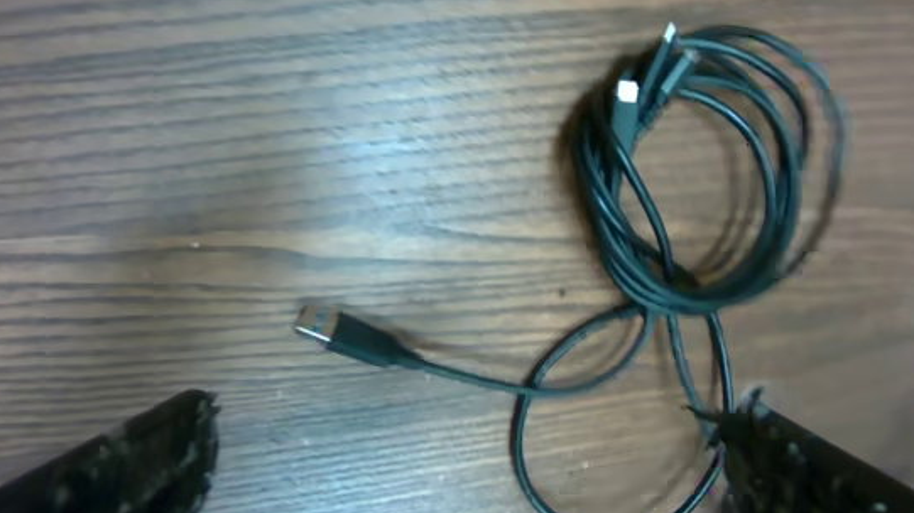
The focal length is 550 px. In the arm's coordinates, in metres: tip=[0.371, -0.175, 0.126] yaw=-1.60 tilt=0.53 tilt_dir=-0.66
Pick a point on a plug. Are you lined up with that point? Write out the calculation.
Plug: at (330, 329)
Going straight down, the gripper lands at: (368, 304)
Offset right in the image ≈ -0.015 m
Offset up in the image ≈ -0.009 m
Image right, in the arm's axes = (cos(yaw), sin(yaw)) = (cos(-1.60), sin(-1.60)) = (-0.029, -1.000)
Image up, in the arm's axes = (-sin(yaw), cos(yaw)) = (1.000, -0.029)
Move = offset right · image right + offset up · image up = -0.015 · (-0.029, -1.000) + (-0.009) · (1.000, -0.029) = (-0.009, 0.015) m
Goal = tip + move = (0.371, -0.175) + (-0.009, 0.015) = (0.362, -0.160) m
Distance to move = √((-0.009)² + 0.015²) = 0.017 m
Lined up (within 0.02 m)? 0.017 < 0.02, so yes
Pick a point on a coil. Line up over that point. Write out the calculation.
Coil: at (707, 164)
Going straight down, the gripper lands at: (368, 304)
Offset right in the image ≈ 0.165 m
Offset up in the image ≈ 0.062 m
Image right, in the arm's axes = (cos(yaw), sin(yaw)) = (cos(-1.60), sin(-1.60)) = (-0.029, -1.000)
Image up, in the arm's axes = (-sin(yaw), cos(yaw)) = (1.000, -0.029)
Move = offset right · image right + offset up · image up = 0.165 · (-0.029, -1.000) + 0.062 · (1.000, -0.029) = (0.057, -0.167) m
Goal = tip + move = (0.371, -0.175) + (0.057, -0.167) = (0.428, -0.342) m
Distance to move = √(0.057² + (-0.167)²) = 0.176 m
Lined up before moving (within 0.02 m)? 0.176 ≥ 0.02, so no
